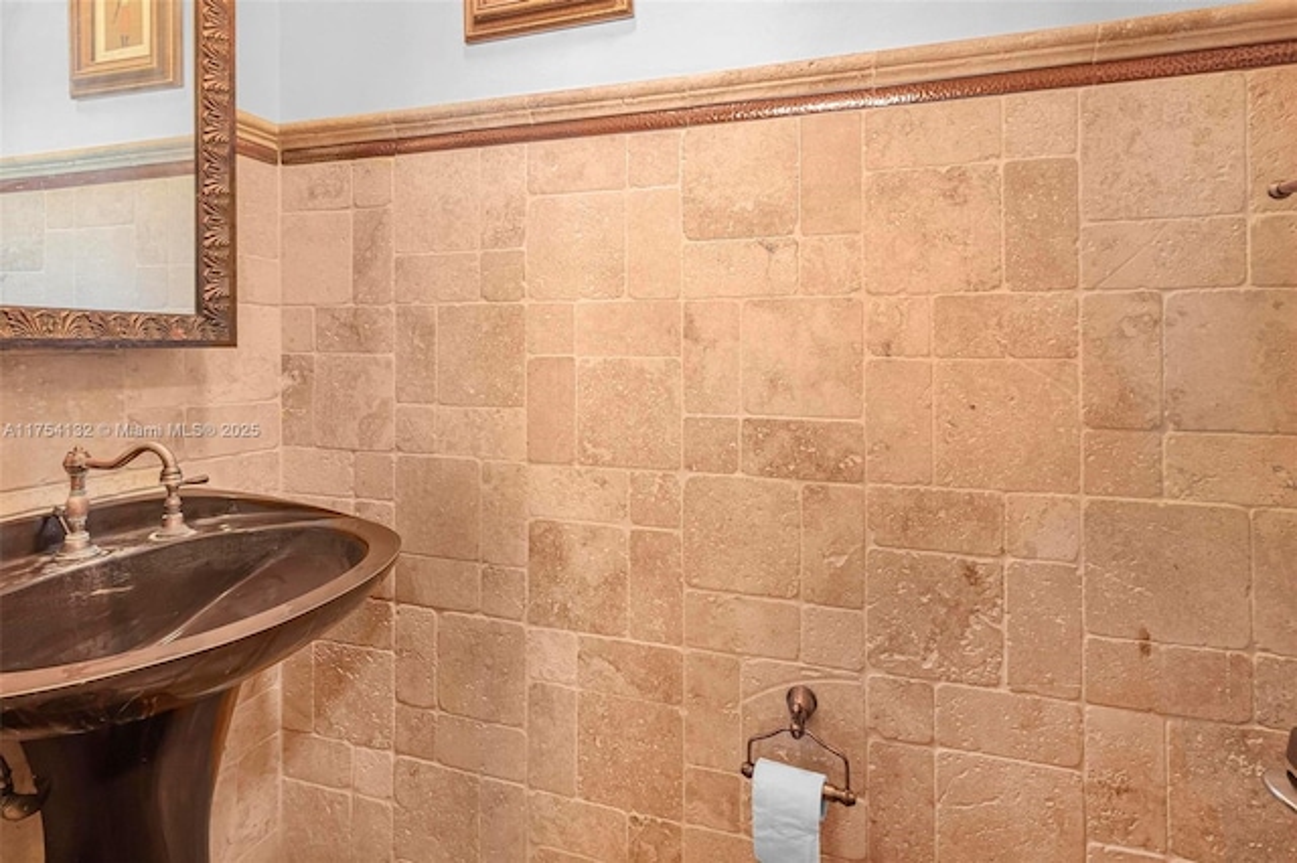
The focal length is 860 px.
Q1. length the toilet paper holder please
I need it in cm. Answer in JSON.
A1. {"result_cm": 17.5}

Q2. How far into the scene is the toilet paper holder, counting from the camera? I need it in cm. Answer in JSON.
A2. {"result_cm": 117.0}

